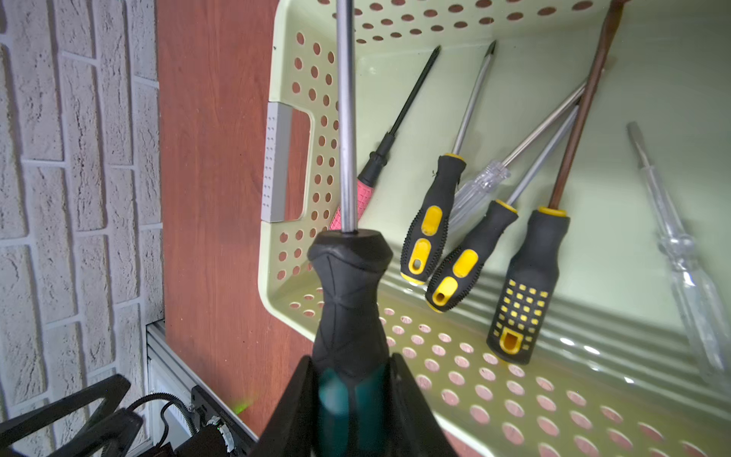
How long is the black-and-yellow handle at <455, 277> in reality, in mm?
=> ~82 millimetres.
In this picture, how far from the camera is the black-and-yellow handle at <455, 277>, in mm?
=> ~174 millimetres.
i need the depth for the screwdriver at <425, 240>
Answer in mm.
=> ~178 millimetres.
